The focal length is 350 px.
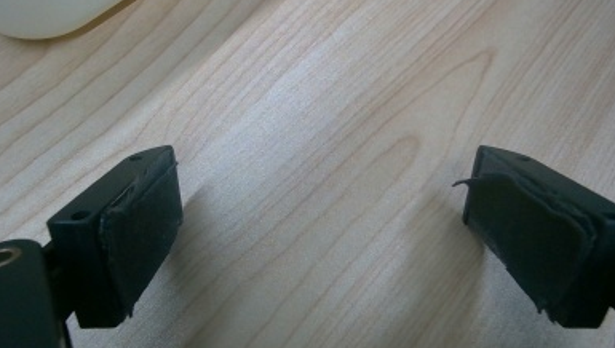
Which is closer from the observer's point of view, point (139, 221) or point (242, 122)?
point (139, 221)

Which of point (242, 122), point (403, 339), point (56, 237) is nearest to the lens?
point (56, 237)

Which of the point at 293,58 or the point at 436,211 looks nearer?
the point at 436,211

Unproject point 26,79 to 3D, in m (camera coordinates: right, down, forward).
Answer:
(-0.099, -0.033, 0.118)

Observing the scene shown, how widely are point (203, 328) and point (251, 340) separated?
0.013m

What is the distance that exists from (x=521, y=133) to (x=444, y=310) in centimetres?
6.3

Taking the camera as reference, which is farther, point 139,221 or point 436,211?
point 436,211

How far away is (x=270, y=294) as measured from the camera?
0.092m

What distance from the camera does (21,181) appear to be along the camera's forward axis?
10.3 centimetres

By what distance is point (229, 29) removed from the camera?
0.129 meters

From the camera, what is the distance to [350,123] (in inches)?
4.47

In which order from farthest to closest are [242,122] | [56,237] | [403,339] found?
[242,122]
[403,339]
[56,237]

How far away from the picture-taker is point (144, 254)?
2.83 inches

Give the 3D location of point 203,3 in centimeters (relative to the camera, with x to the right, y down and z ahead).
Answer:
(-4.1, -6.7, 13.4)

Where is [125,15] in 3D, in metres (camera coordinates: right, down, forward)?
(-0.070, -0.061, 0.131)

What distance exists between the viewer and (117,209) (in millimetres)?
63

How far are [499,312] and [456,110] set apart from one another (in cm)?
6.2

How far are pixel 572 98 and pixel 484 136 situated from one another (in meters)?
0.037

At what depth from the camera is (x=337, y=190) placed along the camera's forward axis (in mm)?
104

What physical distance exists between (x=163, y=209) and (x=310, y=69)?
0.071m

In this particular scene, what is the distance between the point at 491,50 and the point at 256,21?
88mm

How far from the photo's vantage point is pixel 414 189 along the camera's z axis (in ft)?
0.345

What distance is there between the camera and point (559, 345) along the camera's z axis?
0.292 feet
